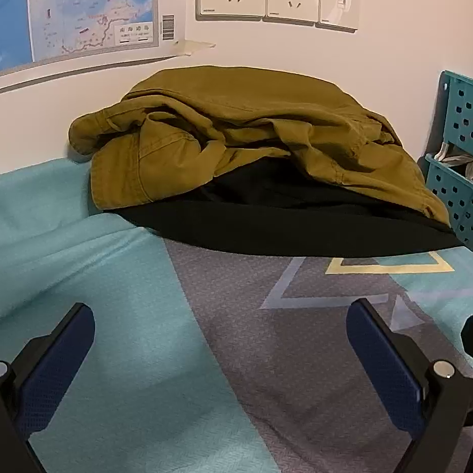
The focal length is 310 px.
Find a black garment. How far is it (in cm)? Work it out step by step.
Pixel: (267, 209)
Opposite edges: (286, 256), (289, 161)
Span in pixels = √((289 - 286)² + (256 - 161)²) = 95 px
True span ≈ 8.0 cm
Depth = focal length · true span / span in pixels = 310 · 8.0 / 95 = 26.1 cm
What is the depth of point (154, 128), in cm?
25.0
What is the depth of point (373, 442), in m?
0.128
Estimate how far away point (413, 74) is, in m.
0.534
